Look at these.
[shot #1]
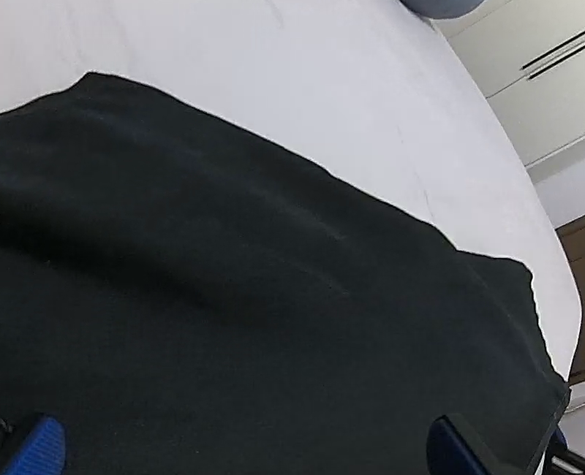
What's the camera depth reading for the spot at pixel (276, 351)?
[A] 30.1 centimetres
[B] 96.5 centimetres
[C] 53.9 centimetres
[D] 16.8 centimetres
[D] 16.8 centimetres
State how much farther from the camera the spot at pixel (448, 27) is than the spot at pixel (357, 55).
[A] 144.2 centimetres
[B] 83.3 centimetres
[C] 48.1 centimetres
[A] 144.2 centimetres
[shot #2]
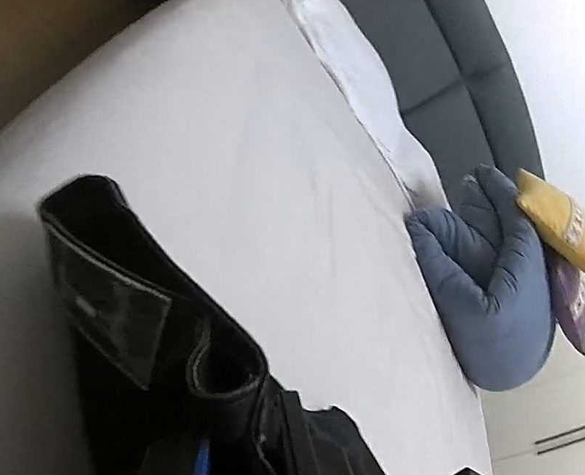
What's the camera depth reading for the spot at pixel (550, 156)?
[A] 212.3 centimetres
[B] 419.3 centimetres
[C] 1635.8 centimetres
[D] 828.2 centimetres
[A] 212.3 centimetres
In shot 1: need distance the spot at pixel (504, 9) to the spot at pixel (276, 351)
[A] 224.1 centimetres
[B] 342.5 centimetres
[A] 224.1 centimetres
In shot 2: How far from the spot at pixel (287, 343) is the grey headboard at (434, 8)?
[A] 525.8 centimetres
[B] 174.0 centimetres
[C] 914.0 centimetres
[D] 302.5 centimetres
[B] 174.0 centimetres
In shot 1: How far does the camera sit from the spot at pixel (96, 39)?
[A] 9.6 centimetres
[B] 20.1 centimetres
[B] 20.1 centimetres
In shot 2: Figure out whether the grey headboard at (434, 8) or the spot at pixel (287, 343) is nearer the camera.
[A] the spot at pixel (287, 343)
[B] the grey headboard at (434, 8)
[A] the spot at pixel (287, 343)
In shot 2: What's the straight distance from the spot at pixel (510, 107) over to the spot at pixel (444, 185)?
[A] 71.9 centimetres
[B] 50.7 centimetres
[B] 50.7 centimetres
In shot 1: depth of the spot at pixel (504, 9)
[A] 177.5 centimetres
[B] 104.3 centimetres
[A] 177.5 centimetres
